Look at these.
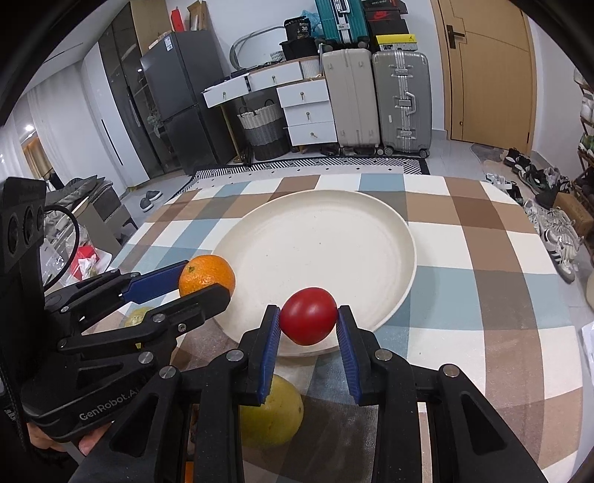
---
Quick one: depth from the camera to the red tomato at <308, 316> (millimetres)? About 108 mm.
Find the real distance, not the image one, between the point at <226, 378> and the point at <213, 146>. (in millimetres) About 2084 mm.
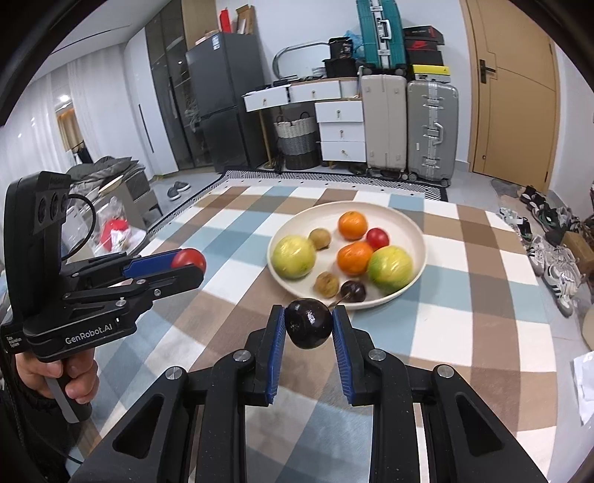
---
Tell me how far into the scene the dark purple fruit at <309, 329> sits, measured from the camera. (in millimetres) About 110 mm.
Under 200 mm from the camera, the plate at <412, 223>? No.
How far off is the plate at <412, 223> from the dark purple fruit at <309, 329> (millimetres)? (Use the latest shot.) About 237 mm.
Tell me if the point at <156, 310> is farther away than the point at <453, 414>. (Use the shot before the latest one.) Yes.
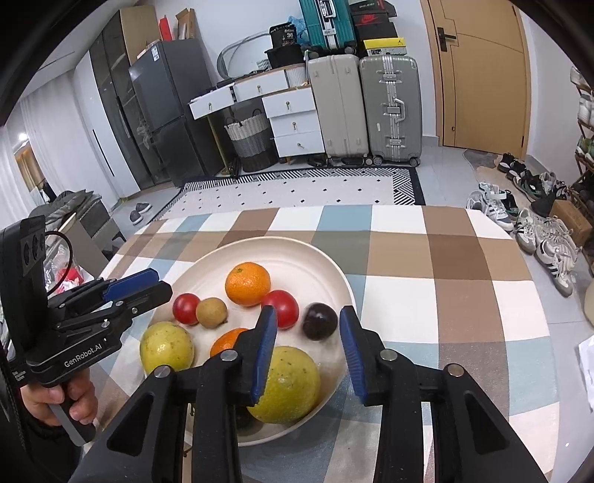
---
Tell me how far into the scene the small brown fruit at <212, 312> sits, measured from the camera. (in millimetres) About 186 mm.
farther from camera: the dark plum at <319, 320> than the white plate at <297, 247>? No.
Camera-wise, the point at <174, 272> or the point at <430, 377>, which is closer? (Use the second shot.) The point at <430, 377>.
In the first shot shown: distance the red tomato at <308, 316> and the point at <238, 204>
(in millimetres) About 285 mm.
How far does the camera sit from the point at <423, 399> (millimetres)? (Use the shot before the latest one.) About 64 mm.
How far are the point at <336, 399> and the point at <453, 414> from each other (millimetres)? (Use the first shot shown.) About 103 mm.
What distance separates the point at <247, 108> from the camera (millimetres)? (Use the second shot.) About 1559 mm.
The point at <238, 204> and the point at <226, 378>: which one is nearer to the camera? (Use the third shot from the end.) The point at <226, 378>.
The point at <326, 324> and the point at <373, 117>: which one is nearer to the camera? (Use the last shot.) The point at <326, 324>.
